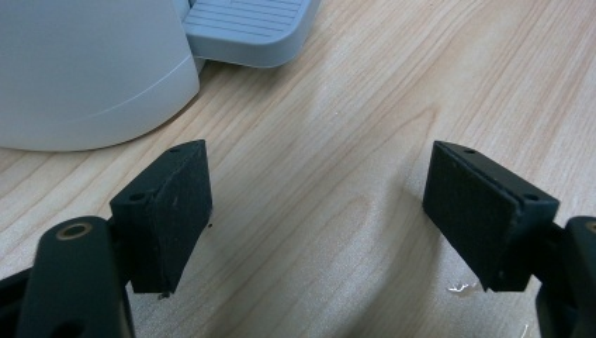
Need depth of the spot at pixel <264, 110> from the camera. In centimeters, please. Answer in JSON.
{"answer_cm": 11.9}
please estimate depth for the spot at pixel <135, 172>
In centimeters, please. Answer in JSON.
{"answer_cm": 10.8}
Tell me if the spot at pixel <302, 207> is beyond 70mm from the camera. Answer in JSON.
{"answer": true}
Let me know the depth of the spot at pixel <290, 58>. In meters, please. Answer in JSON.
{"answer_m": 0.102}
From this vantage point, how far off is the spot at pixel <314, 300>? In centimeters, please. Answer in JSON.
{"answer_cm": 9.1}
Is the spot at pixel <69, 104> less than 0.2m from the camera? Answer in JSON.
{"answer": true}
